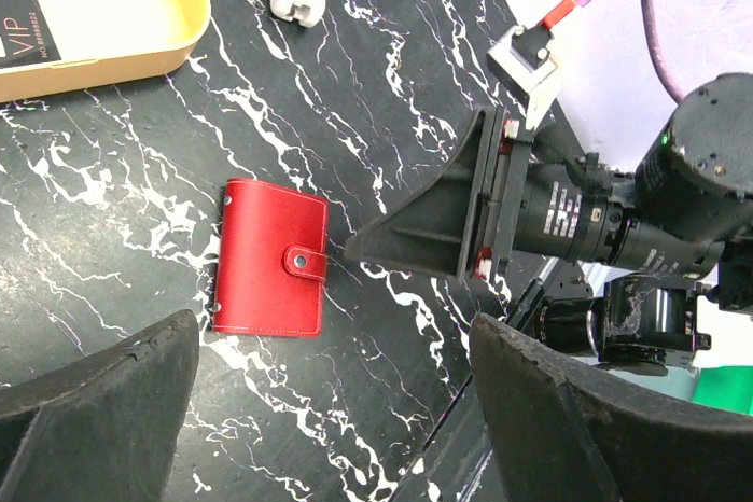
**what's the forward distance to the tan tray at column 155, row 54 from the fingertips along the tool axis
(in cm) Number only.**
18.8

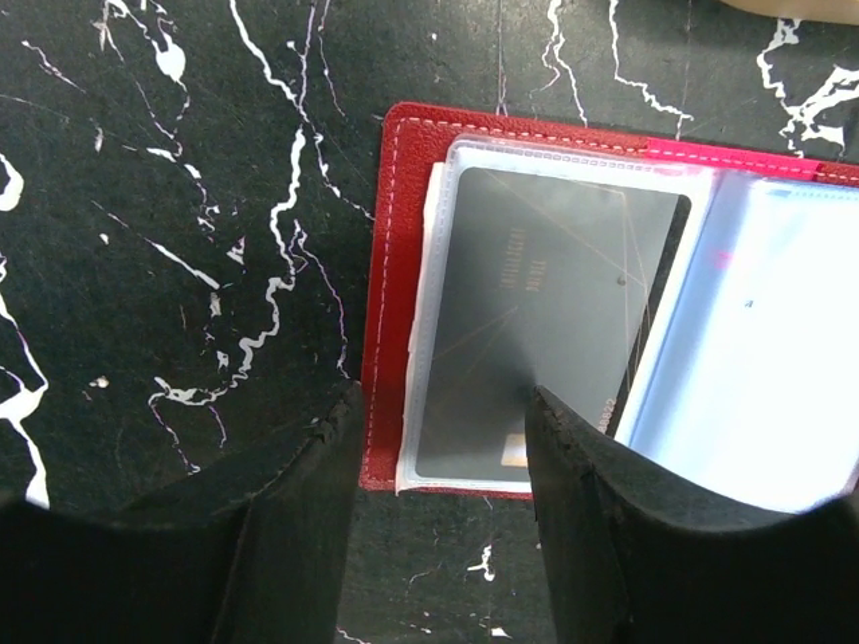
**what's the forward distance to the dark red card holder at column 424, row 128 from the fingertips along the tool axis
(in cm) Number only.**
3.1

